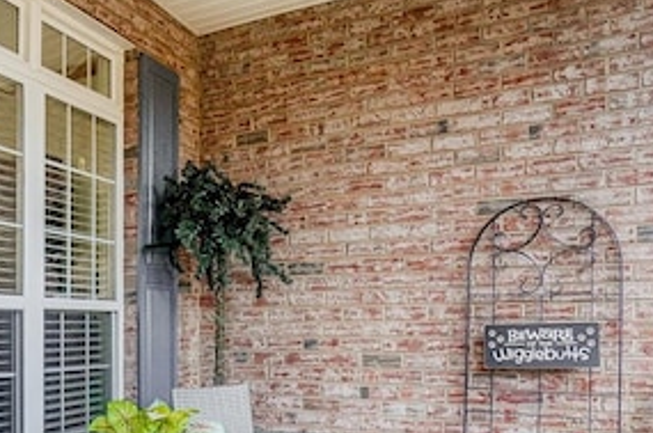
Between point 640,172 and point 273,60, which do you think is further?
point 273,60

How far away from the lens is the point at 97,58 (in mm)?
4138

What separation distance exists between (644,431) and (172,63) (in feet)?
11.8

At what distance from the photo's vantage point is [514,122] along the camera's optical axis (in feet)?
14.1

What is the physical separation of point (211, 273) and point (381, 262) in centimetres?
108

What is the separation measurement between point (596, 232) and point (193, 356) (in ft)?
8.50

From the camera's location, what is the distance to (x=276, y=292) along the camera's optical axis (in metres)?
4.59

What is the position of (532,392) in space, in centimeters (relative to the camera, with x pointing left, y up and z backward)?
(-111, -100, -402)

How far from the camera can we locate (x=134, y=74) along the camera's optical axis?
14.1 ft

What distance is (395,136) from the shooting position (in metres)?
4.49

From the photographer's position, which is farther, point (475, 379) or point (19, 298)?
point (475, 379)

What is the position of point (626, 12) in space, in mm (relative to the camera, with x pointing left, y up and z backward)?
(-1524, 1041, -4206)

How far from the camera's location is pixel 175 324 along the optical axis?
4.48 m

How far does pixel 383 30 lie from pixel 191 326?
2296mm

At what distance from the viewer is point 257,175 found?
4.79 metres

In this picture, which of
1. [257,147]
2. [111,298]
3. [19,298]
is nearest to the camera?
[19,298]

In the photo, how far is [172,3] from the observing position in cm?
463

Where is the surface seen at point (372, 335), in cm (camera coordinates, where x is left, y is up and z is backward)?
(-26, -75, -433)

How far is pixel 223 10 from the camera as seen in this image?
15.7 feet

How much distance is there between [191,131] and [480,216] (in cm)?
203

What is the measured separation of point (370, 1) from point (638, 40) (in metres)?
1.51

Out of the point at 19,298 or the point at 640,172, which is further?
the point at 640,172

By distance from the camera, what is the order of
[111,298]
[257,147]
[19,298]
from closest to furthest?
[19,298], [111,298], [257,147]
